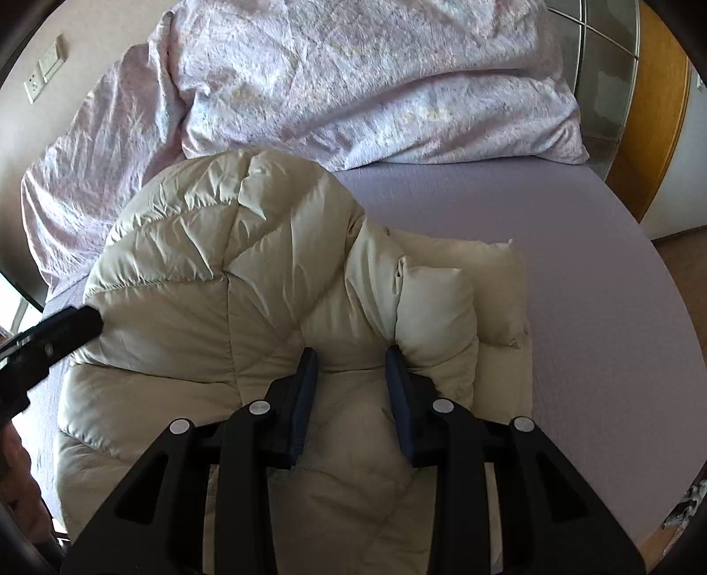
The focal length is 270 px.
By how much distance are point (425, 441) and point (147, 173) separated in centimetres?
41.4

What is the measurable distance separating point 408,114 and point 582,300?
0.268 meters

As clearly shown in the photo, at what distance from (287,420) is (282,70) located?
338 millimetres

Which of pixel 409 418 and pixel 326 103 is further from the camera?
pixel 326 103

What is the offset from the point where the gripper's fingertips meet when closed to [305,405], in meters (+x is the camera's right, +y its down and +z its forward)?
(-0.015, 0.001, -0.047)

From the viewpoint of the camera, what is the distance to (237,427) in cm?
6.5

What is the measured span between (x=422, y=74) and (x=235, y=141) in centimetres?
23.8

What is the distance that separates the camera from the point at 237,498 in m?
0.042

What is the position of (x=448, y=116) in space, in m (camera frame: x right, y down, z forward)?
(0.118, -0.202, 0.263)

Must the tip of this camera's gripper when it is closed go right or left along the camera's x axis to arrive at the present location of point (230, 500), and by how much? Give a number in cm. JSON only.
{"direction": "left", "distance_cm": 2.6}

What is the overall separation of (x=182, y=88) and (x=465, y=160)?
39.4 centimetres

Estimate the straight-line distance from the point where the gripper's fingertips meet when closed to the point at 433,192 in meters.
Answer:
0.199

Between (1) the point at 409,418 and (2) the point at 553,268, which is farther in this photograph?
(2) the point at 553,268

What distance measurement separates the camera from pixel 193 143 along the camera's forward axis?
278 mm

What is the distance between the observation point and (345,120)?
0.935ft

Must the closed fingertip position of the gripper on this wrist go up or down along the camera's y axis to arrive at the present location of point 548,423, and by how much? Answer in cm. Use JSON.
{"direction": "down", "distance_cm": 4.1}

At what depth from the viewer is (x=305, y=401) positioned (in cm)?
8.3

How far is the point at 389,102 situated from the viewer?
0.881 ft

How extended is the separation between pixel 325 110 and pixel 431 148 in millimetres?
131

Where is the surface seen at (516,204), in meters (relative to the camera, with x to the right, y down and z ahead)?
(0.165, -0.082, 0.225)

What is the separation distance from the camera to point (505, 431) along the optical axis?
0.207ft

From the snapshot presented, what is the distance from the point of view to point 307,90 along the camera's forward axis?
25.0 centimetres

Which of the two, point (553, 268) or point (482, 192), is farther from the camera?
point (482, 192)

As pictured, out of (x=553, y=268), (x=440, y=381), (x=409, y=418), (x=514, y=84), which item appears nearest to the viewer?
(x=409, y=418)

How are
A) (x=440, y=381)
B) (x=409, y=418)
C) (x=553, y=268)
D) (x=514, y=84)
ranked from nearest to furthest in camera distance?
(x=409, y=418) → (x=440, y=381) → (x=553, y=268) → (x=514, y=84)

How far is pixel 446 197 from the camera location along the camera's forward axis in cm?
24.4

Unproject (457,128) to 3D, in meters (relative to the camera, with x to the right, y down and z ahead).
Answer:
(0.130, -0.190, 0.268)
